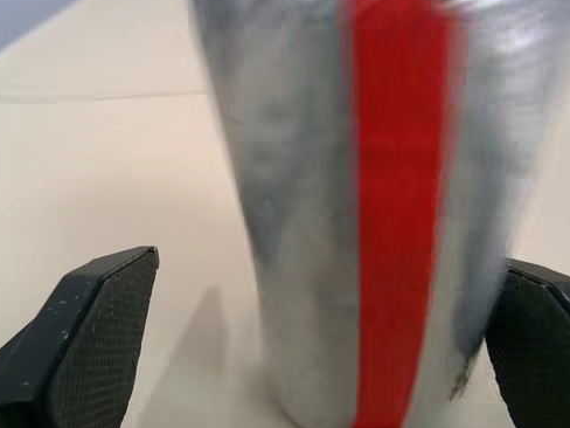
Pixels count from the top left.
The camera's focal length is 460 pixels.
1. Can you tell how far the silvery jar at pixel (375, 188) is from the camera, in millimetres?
57
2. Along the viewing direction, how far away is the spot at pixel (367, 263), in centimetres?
6
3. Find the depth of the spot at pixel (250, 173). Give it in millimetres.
62
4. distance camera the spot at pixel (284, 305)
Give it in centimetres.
7
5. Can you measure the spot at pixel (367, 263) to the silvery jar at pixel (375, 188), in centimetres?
1
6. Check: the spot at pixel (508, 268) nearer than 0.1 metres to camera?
Yes.
